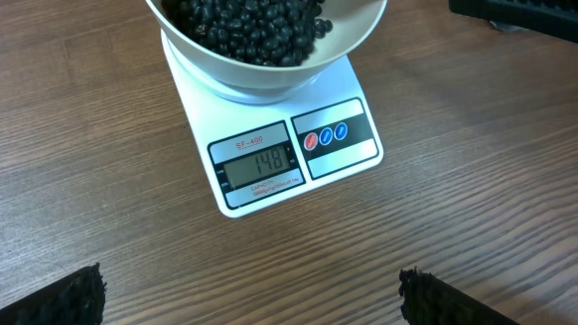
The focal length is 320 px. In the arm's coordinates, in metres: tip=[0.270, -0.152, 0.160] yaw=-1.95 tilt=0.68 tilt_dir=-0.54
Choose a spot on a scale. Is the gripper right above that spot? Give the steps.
Scale: pixel (287, 140)
Spot straight below the gripper: (230, 258)
Offset right in the picture: about 0.043 m
Offset up in the picture: about 0.096 m
Picture right, in the arm's axes = (cos(yaw), sin(yaw)) = (cos(-1.95), sin(-1.95)) = (-0.370, -0.929)
Picture up, in the arm's axes = (-sin(yaw), cos(yaw)) = (0.929, -0.370)
Move = offset right * picture right + offset up * picture up = 0.043 * (-0.370, -0.929) + 0.096 * (0.929, -0.370) = (0.073, -0.075) m
Target = tip + move = (0.270, -0.152) + (0.073, -0.075) = (0.343, -0.227) m
Length of the move = sqrt(0.073^2 + (-0.075)^2) = 0.105 m
Lined up (within 0.02 m)? 0.105 >= 0.02, so no
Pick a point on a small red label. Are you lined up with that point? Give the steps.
Small red label: pixel (312, 137)
Spot straight below the gripper: (230, 258)
Offset right in the picture: about 0.065 m
Offset up in the picture: about 0.100 m
Picture right, in the arm's axes = (cos(yaw), sin(yaw)) = (cos(-1.95), sin(-1.95)) = (-0.370, -0.929)
Picture up, in the arm's axes = (-sin(yaw), cos(yaw)) = (0.929, -0.370)
Move = offset right * picture right + offset up * picture up = 0.065 * (-0.370, -0.929) + 0.100 * (0.929, -0.370) = (0.069, -0.097) m
Target = tip + move = (0.270, -0.152) + (0.069, -0.097) = (0.339, -0.249) m
Length of the move = sqrt(0.069^2 + (-0.097)^2) = 0.119 m
Lined up (within 0.02 m)? 0.119 >= 0.02, so no
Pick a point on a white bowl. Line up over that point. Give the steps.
White bowl: pixel (354, 9)
Spot straight below the gripper: (230, 258)
Offset right in the picture: about 0.084 m
Offset up in the picture: about 0.186 m
Picture right, in the arm's axes = (cos(yaw), sin(yaw)) = (cos(-1.95), sin(-1.95)) = (-0.370, -0.929)
Picture up, in the arm's axes = (-sin(yaw), cos(yaw)) = (0.929, -0.370)
Move = offset right * picture right + offset up * picture up = 0.084 * (-0.370, -0.929) + 0.186 * (0.929, -0.370) = (0.142, -0.147) m
Target = tip + move = (0.270, -0.152) + (0.142, -0.147) = (0.412, -0.299) m
Length of the move = sqrt(0.142^2 + (-0.147)^2) = 0.204 m
Lined up before the move (within 0.02 m)? 0.204 >= 0.02, so no
